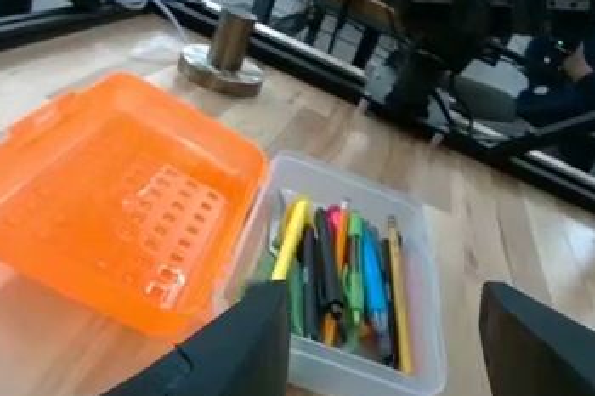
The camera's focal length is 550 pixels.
the blue pen distance from viewpoint	15.1 inches
